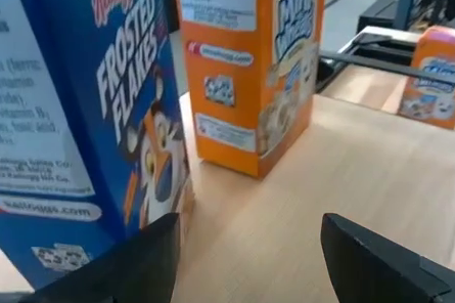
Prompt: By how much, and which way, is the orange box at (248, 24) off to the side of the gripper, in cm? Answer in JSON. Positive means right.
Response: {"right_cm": -0.1}

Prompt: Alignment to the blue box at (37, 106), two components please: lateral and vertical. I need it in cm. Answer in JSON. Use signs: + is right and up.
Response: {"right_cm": -4.6, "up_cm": 4.6}

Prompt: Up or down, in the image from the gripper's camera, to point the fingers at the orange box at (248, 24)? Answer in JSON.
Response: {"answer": "up"}

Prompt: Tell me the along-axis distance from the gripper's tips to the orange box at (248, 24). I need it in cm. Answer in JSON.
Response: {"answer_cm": 4.2}

